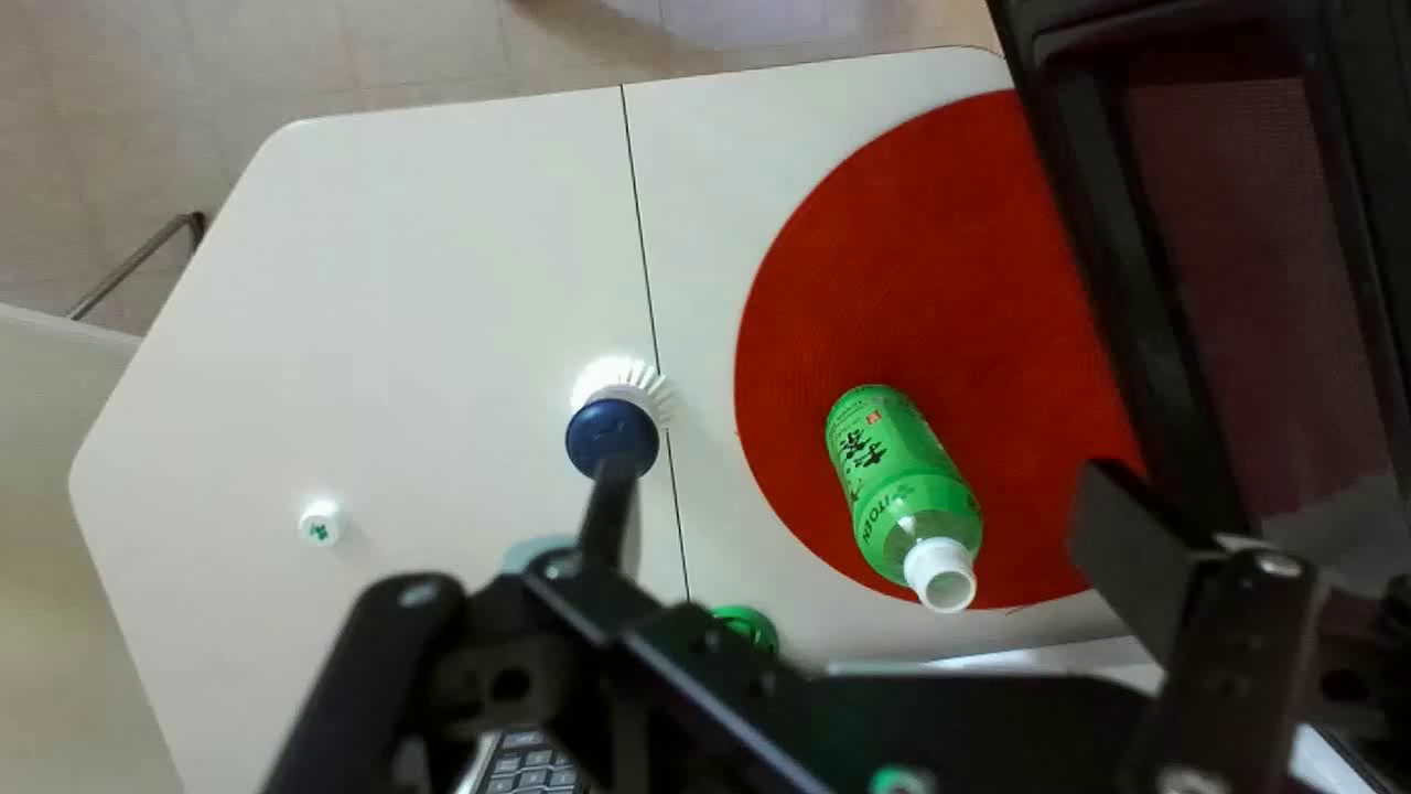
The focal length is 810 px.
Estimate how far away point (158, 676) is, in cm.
65.1
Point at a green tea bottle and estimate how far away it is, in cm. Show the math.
Position in the image: (913, 505)
Edge pixels: (854, 529), (957, 470)
Span in pixels = √((957 − 854)² + (529 − 470)²) = 119 px
True span ≈ 6.2 cm
Depth = focal length × true span ÷ span in pixels = 810 × 6.2 ÷ 119 = 42.2 cm
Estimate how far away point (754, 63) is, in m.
1.218
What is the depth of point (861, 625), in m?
0.616
